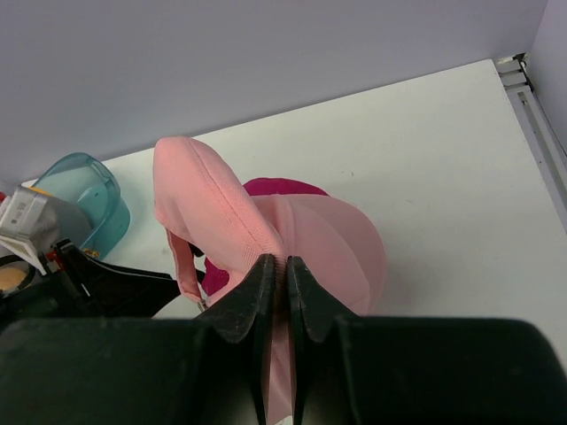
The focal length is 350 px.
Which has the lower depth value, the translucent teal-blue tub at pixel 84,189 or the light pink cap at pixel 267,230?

light pink cap

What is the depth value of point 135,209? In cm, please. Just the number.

72.0

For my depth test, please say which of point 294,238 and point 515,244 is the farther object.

point 515,244

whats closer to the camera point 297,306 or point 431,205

point 297,306

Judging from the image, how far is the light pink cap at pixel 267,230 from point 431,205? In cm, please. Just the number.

43.1

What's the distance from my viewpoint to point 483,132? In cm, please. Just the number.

53.4

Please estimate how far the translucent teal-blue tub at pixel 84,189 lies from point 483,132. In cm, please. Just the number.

80.3

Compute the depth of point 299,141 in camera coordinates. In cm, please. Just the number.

64.9

